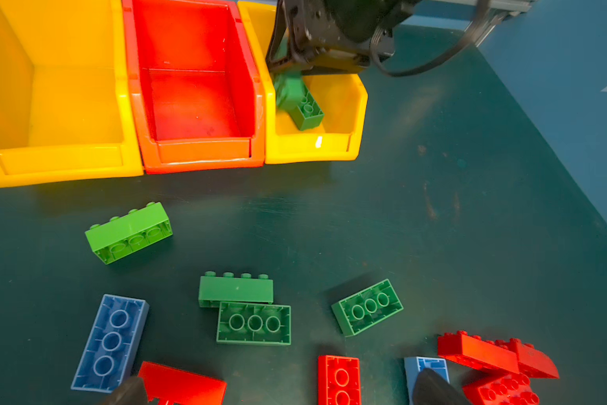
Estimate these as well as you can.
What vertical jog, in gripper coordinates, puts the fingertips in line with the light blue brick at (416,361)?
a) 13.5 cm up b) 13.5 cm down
b

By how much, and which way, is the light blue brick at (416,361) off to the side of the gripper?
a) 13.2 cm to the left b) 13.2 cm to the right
b

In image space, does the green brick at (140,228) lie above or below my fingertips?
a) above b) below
a

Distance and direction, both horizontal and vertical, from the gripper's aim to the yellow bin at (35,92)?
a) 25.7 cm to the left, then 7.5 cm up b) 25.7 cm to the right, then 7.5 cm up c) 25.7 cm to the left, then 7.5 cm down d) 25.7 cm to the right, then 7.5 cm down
a

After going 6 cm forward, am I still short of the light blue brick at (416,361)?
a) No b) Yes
b

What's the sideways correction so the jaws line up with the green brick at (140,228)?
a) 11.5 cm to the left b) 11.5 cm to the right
a

